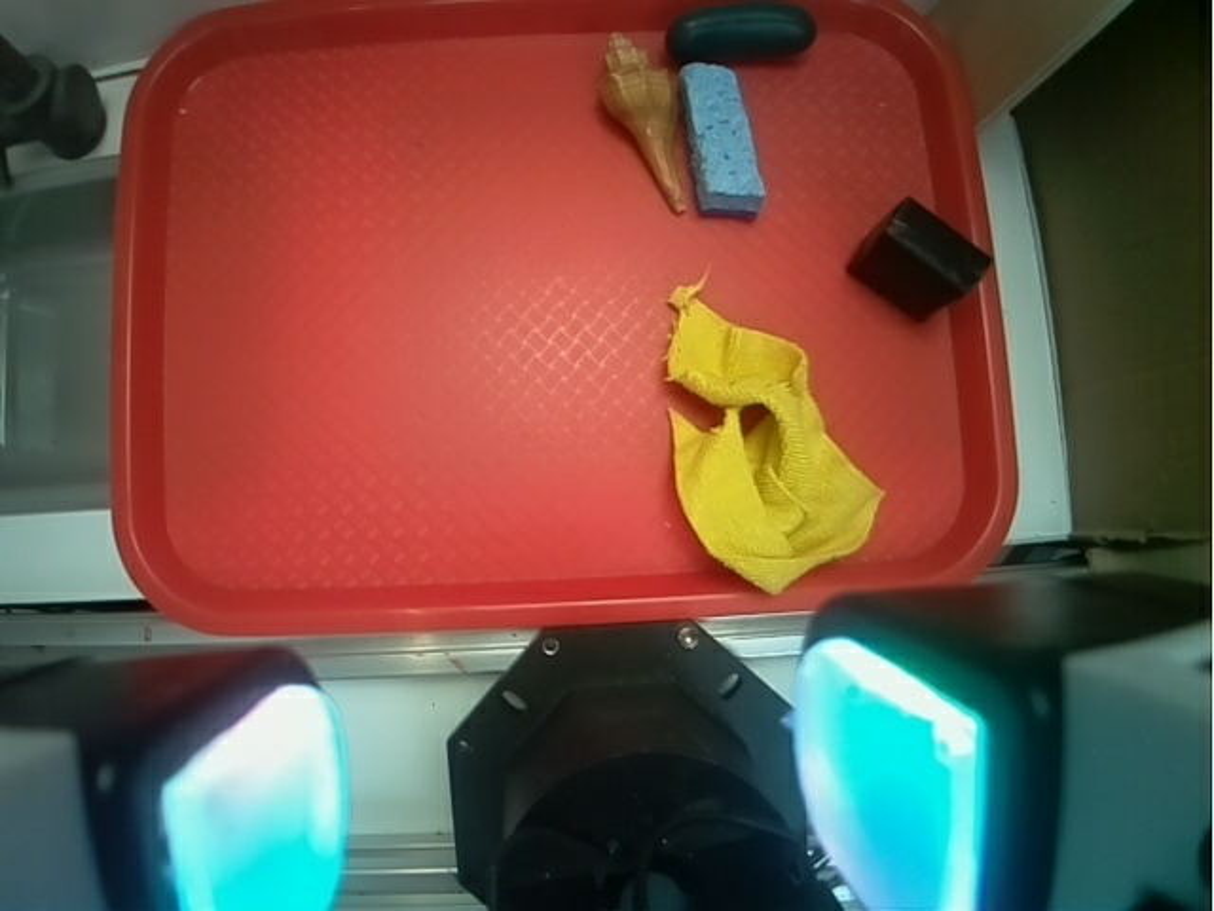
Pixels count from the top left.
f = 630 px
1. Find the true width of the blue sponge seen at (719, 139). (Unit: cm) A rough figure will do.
3 centimetres, roughly.
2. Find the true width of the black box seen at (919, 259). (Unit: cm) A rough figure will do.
5 centimetres, roughly.
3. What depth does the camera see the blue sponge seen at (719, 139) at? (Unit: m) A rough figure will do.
Roughly 0.28 metres.
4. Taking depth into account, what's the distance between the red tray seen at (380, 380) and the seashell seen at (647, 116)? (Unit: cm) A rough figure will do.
Roughly 17 centimetres.
